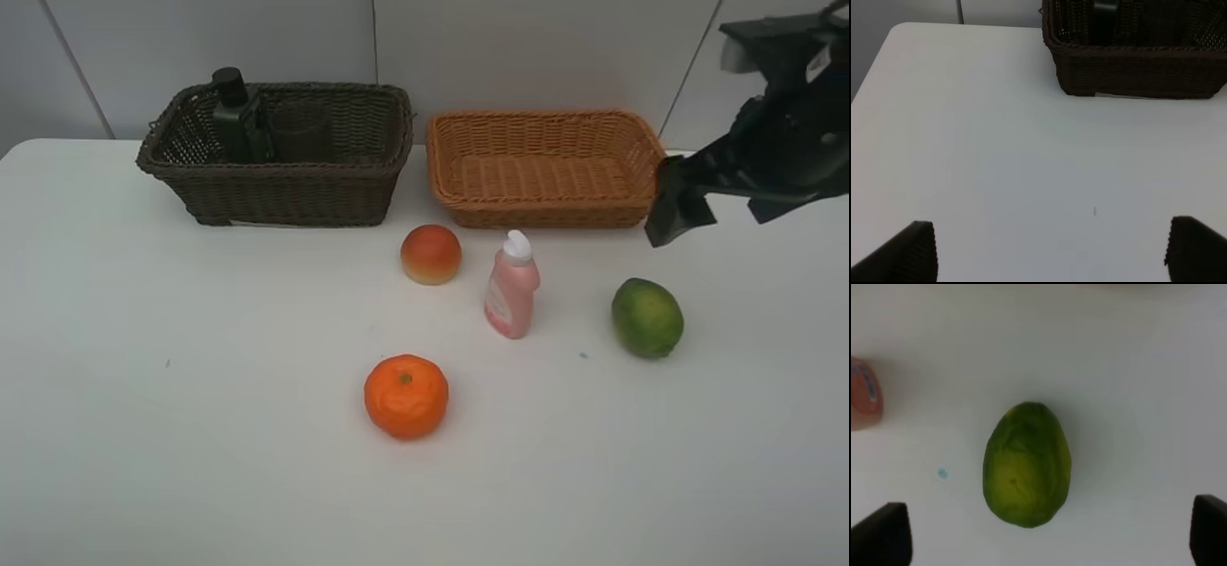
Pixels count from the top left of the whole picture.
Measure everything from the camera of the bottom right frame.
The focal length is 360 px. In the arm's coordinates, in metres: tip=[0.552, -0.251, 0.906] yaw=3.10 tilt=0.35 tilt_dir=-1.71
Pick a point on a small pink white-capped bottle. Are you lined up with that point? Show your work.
Small pink white-capped bottle: at (862, 395)
Going straight down, the gripper lands at: (1033, 465)
Error right in the picture ≈ -0.116 m
Error up in the picture ≈ 0.045 m
Picture right, in the arm's axes = (cos(yaw), sin(yaw)) = (cos(3.10), sin(3.10)) = (-0.999, 0.042)
Picture up, in the arm's axes = (-sin(yaw), cos(yaw)) = (-0.042, -0.999)
Move = error right × picture right + error up × picture up = -0.116 × (-0.999, 0.042) + 0.045 × (-0.042, -0.999) = (0.114, -0.050) m
Target = tip + move = (0.552, -0.251) + (0.114, -0.050) = (0.666, -0.301) m
Distance to move = √(0.114² + (-0.050)²) = 0.124 m
Lined up (within 0.02 m)? 0.124 ≥ 0.02, so no
